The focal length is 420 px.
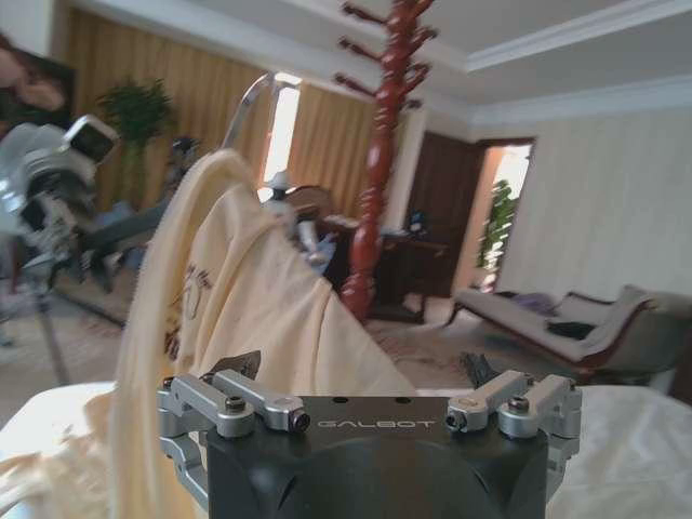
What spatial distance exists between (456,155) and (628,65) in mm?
2141

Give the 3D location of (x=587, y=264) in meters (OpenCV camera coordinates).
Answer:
(2.218, 0.015, 3.782)

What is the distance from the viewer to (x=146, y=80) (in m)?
4.35

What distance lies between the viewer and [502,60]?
3663 mm

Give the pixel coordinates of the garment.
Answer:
(250,292)

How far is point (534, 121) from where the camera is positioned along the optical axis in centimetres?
456.0

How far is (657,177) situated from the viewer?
3338 millimetres

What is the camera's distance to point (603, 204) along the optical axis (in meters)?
3.72

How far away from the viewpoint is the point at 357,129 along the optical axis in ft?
17.96

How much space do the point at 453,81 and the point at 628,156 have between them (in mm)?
1859

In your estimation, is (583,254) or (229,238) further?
(583,254)

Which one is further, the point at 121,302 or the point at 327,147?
the point at 327,147

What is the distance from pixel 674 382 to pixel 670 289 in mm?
832

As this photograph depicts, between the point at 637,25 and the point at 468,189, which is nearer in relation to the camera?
the point at 637,25

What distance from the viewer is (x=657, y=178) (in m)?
3.34

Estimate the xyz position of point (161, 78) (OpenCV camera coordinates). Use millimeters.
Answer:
(-1884, -1936, 4402)

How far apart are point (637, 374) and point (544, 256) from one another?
1.47 meters

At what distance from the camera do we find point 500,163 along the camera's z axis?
5171mm
